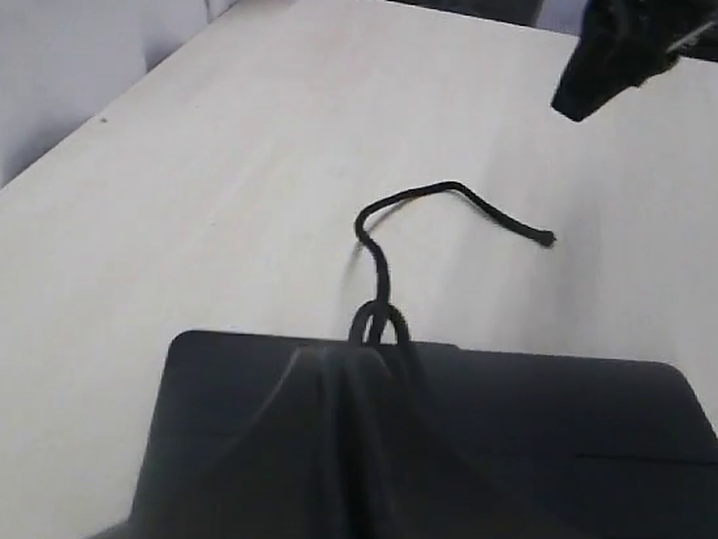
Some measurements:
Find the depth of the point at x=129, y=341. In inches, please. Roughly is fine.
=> 16 inches.
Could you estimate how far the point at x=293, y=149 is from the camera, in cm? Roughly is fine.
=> 59 centimeters.
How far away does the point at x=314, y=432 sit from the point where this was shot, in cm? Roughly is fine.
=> 8 centimeters.
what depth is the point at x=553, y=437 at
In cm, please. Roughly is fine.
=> 30 centimeters.
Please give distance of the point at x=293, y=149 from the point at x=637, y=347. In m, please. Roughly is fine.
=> 0.33 meters.
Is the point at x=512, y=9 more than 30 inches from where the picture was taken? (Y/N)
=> Y.
